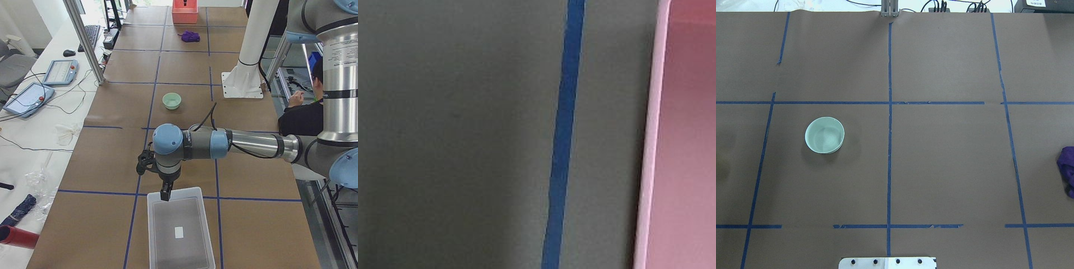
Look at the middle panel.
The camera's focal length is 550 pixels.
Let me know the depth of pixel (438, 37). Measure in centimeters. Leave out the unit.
32.2
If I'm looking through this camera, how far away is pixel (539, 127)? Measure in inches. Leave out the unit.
12.7
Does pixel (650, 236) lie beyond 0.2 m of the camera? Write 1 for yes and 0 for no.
1
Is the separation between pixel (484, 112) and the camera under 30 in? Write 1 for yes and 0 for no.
1
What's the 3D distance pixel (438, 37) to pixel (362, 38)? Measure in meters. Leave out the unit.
0.044
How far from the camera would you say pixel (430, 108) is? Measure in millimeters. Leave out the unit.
328
